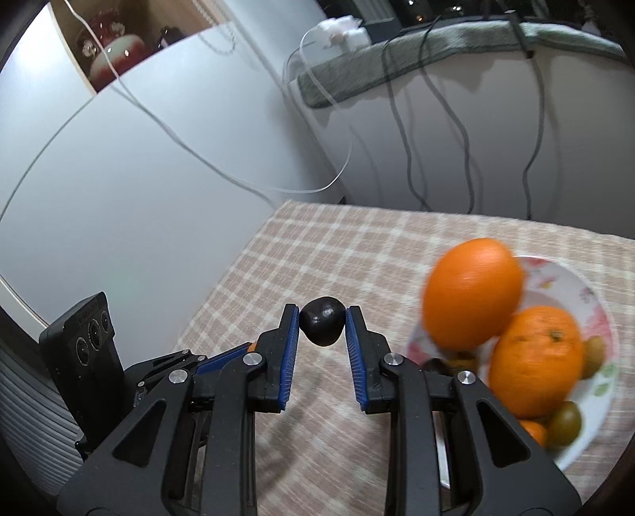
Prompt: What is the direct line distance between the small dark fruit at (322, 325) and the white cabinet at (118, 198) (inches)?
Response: Approximately 13.9 inches.

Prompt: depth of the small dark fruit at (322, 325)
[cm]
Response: Its depth is about 12.0 centimeters.

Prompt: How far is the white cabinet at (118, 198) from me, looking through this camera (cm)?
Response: 26.6 centimeters.

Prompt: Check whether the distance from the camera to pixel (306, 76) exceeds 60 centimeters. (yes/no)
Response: No

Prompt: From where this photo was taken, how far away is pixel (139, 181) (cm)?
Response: Around 28.7 centimeters.

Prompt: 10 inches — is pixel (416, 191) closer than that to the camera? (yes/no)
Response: No

